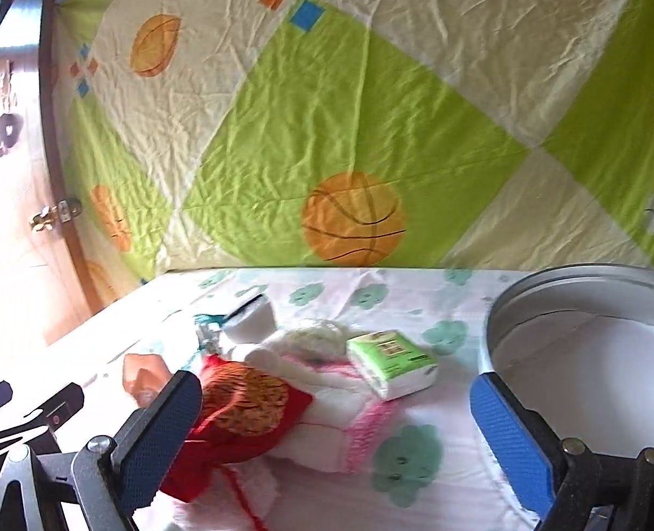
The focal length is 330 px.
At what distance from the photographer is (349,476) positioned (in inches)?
7.19

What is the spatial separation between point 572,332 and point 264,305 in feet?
1.017

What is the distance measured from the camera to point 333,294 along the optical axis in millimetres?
450

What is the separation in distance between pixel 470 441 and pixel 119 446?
0.689 feet

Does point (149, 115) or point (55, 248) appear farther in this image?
point (55, 248)

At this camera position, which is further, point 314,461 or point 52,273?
point 52,273

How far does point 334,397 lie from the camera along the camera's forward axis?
8.89 inches

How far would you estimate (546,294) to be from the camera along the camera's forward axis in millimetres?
266

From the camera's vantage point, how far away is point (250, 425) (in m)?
0.171

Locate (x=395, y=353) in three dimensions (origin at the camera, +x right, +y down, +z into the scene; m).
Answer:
(0.055, 0.071, 0.257)

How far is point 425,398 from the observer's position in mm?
240

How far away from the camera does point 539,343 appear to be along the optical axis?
0.250m

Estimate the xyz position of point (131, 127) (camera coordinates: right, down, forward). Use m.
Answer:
(-0.377, -0.269, 0.519)

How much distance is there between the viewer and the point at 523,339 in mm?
256

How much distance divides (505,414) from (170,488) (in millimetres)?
154

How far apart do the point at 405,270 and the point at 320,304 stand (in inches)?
5.25

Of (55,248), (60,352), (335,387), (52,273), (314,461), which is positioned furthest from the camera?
(52,273)

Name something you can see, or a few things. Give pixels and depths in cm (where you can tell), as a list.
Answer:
- red drawstring pouch (245, 409): 17.5 cm
- green tissue pack (393, 356): 25.4 cm
- round tin (619, 393)
